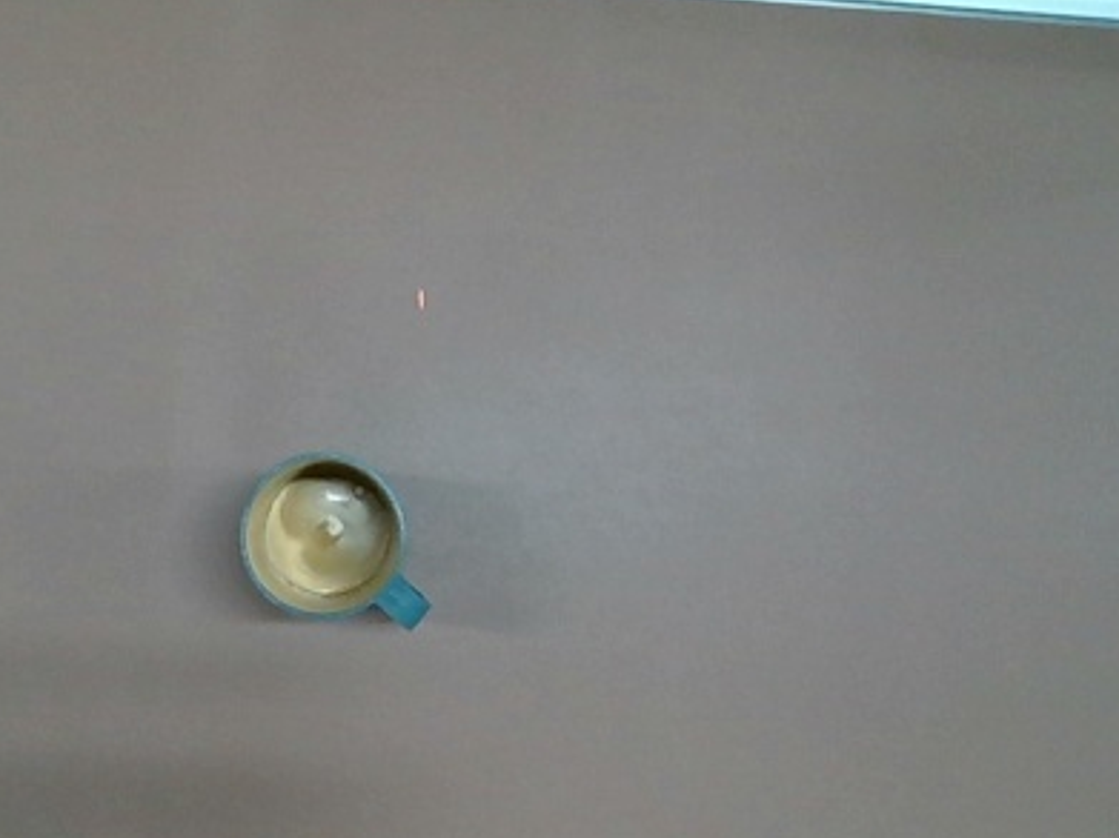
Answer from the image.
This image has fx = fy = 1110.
the cup_width: 9.2 cm.
3D dist the handle at <402, 599> to the cup at <319, 524>: 6.5 cm.
lens-to-cup distance: 63.6 cm.
